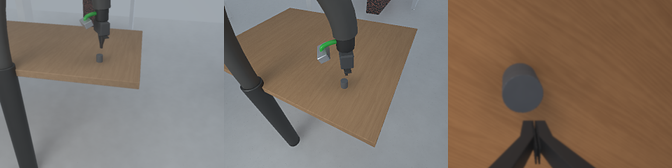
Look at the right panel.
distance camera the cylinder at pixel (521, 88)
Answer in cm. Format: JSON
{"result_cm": 14.4}
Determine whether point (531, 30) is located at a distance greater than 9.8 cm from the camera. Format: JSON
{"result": true}
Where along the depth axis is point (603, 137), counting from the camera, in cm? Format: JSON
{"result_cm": 22.0}
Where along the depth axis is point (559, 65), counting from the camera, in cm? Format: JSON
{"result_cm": 18.0}
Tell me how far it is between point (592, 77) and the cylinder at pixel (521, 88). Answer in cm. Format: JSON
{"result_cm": 7.3}
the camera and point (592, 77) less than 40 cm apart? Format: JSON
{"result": true}
